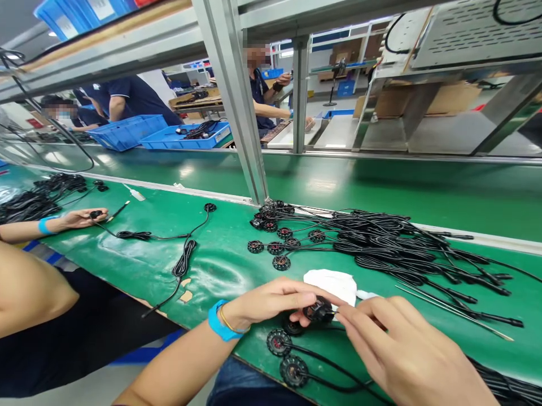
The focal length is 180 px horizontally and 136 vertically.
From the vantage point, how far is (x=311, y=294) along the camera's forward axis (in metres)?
0.233

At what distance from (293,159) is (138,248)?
28.77 inches

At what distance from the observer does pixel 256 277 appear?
375 millimetres

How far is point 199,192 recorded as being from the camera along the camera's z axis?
0.652m

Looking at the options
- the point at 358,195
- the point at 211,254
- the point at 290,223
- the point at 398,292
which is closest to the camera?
the point at 398,292

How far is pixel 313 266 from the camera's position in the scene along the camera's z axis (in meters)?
0.388

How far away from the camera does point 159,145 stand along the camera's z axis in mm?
1052

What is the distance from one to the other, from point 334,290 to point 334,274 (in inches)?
1.43

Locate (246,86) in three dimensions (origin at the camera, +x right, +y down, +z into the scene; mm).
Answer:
(-41, -252, 286)

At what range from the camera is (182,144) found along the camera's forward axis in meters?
1.014

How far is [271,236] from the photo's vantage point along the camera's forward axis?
18.12 inches

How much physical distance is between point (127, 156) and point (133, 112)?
1.811 feet

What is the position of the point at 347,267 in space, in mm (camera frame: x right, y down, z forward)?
(155, 174, 383)

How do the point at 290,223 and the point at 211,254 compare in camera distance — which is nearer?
the point at 211,254

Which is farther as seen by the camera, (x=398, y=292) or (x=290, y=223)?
(x=290, y=223)

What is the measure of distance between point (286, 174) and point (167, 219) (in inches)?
20.15

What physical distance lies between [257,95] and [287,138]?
42.2 centimetres

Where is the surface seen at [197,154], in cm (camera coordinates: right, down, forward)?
(-47.6, -41.6, 109.2)

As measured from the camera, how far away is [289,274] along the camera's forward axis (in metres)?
0.379

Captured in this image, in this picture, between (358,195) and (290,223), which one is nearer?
(290,223)

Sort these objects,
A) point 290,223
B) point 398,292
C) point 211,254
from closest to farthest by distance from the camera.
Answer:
point 398,292 → point 211,254 → point 290,223

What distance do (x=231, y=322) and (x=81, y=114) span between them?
9.963ft

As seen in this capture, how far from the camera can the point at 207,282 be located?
370mm
